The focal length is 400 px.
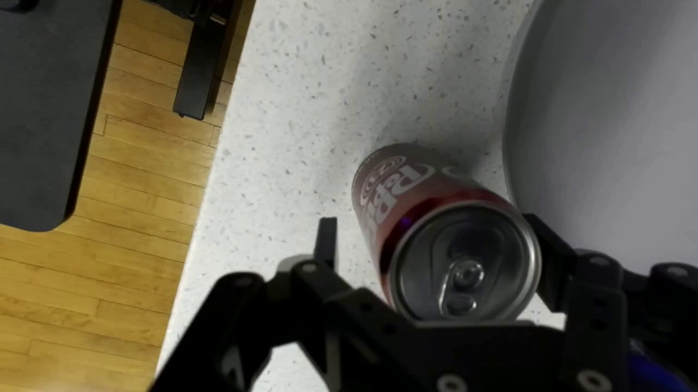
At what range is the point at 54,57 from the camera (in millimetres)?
266

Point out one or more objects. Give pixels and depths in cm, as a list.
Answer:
- red Dr Pepper can [441, 228]: 13.2 cm
- grey plate [605, 125]: 23.4 cm

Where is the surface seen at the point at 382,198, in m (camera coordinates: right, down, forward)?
(0.012, 0.003, 0.161)

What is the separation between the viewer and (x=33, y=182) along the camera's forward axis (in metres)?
0.286

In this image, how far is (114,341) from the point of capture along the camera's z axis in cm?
119.4

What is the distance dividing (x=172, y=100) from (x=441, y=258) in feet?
3.422

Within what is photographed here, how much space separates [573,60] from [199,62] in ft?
2.899

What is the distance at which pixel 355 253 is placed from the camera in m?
0.243

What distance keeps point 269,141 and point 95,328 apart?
1268 millimetres

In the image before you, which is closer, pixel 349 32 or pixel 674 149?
pixel 349 32

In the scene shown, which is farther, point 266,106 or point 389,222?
point 266,106

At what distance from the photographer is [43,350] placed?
1170 millimetres

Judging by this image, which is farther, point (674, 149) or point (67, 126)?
point (67, 126)

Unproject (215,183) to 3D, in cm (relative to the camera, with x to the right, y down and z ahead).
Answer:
(-7.6, -0.4, 22.1)

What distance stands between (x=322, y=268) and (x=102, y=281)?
49.59 inches

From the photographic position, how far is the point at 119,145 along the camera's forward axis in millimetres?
1034

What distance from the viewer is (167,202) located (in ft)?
3.583

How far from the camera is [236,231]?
0.755 feet
